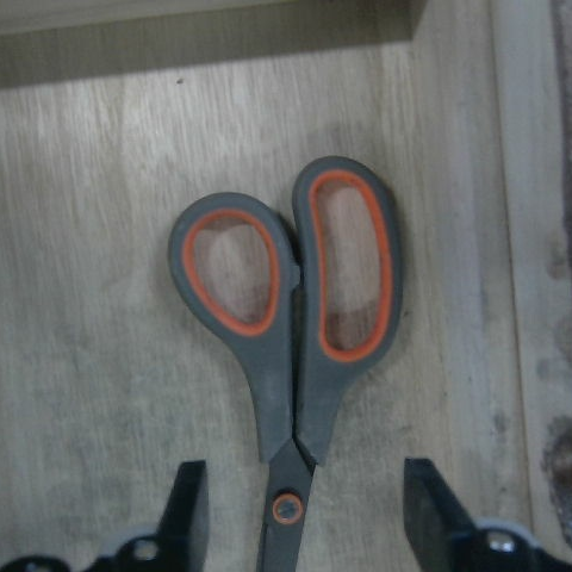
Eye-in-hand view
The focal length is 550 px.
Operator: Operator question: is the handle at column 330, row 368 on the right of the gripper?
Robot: Yes.
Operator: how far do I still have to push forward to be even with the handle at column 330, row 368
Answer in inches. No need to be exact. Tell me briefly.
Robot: 1 in.
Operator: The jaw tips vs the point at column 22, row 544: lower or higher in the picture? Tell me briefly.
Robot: The jaw tips are higher in the picture.
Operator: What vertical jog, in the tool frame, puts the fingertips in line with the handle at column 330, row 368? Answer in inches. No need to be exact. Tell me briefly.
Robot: Roughly 1 in up.
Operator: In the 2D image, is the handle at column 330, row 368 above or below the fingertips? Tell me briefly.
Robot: The handle at column 330, row 368 appears above the fingertips in the 2D image.
